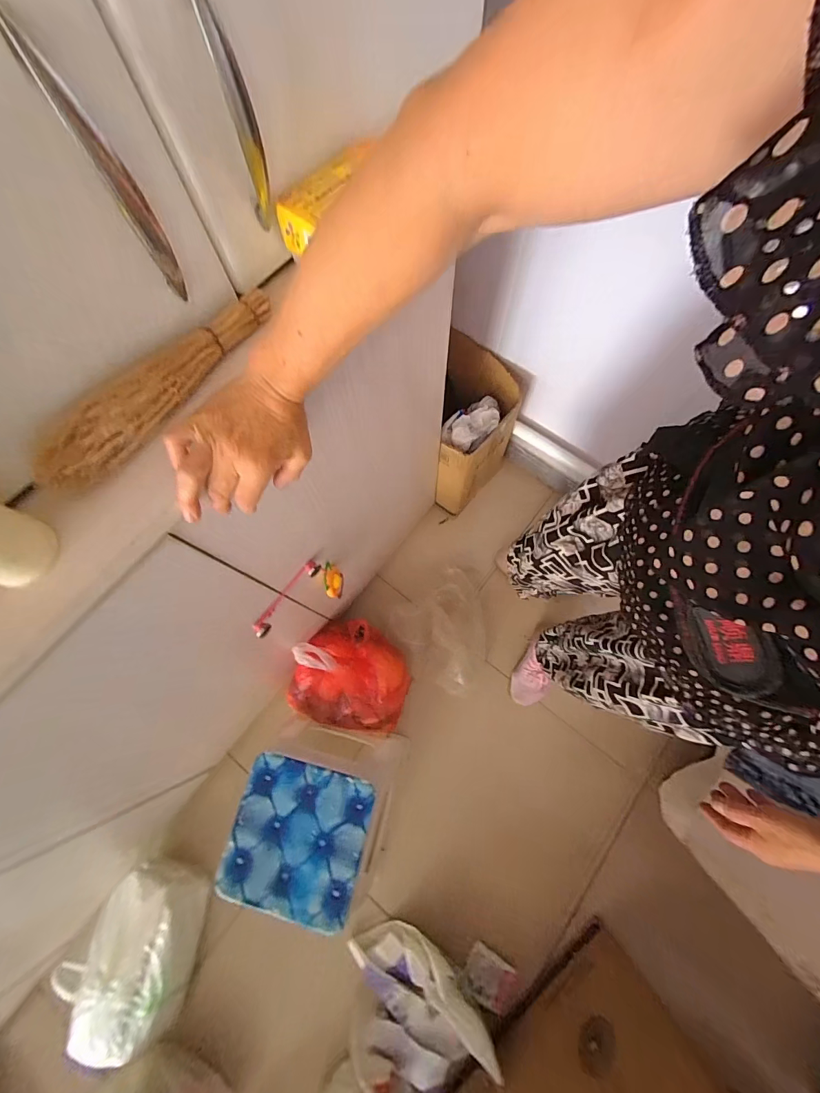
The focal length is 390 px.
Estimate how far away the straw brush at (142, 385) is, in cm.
32.7
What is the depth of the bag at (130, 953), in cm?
82.8
